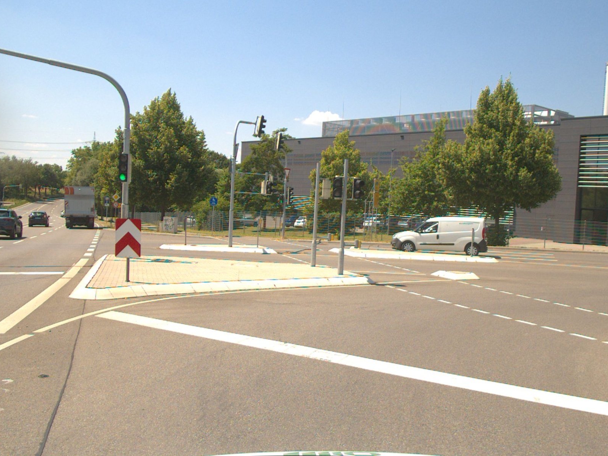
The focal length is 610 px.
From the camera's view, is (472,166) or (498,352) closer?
(498,352)

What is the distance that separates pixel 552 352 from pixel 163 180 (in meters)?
44.6

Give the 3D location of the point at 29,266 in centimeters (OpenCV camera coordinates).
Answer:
(-769, 103, 1715)

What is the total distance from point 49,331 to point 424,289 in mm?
10527

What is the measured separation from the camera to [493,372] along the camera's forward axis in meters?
6.65

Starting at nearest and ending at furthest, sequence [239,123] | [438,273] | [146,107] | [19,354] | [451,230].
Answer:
[19,354] < [438,273] < [239,123] < [451,230] < [146,107]

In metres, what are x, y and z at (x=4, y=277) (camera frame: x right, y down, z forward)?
(-6.92, 1.09, 14.13)

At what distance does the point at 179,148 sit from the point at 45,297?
41.8 metres

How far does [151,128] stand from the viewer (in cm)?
5074

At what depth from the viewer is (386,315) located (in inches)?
426

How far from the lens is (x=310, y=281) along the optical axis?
51.0ft

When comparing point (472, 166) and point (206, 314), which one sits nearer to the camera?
point (206, 314)

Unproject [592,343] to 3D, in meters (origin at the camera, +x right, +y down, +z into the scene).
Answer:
(4.29, 1.63, 9.17)

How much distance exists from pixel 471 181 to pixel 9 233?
26629 mm

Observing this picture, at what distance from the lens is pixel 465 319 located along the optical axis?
36.3ft

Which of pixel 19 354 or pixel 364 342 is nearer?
pixel 19 354

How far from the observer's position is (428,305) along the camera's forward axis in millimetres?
12778

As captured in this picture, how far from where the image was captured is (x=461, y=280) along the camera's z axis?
62.7 feet

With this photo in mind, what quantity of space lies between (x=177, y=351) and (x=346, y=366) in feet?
6.49

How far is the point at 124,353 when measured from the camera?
6780mm

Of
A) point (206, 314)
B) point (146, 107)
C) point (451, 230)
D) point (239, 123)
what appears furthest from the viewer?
point (146, 107)

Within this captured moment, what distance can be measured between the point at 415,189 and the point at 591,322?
38987 millimetres

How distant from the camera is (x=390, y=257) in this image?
27.3m
